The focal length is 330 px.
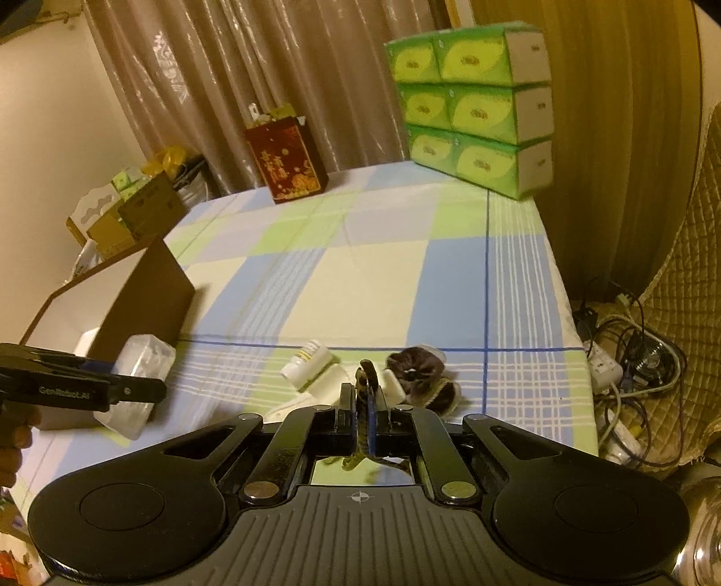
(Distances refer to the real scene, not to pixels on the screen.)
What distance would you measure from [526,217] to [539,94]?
0.184 meters

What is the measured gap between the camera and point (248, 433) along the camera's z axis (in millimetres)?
79

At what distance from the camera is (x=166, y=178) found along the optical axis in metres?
1.394

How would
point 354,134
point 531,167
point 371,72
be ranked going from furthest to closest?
point 354,134
point 371,72
point 531,167

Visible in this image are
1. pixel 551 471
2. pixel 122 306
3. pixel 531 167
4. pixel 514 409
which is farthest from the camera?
pixel 531 167

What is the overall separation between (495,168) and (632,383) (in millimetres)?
478

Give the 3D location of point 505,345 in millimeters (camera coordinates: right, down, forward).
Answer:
(137, 29, 292)

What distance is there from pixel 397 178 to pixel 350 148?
1.120 meters

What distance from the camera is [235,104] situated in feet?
4.669

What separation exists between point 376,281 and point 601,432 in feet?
1.472

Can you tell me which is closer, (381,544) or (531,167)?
(381,544)

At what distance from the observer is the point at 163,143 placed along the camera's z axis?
1708 millimetres

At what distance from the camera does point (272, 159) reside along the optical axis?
589 millimetres

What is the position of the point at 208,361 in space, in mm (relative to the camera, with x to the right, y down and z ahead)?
(-183, 58, 390)

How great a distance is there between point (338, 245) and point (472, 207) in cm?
20.6

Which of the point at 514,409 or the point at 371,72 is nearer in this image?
the point at 514,409

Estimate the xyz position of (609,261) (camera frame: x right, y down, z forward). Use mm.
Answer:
(629, -132, 669)

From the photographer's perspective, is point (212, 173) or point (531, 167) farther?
point (212, 173)

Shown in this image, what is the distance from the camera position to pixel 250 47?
3.849 ft

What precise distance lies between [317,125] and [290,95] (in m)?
0.209

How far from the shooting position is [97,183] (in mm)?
1532

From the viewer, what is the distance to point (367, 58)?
1.198 metres

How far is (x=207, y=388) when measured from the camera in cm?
35.9
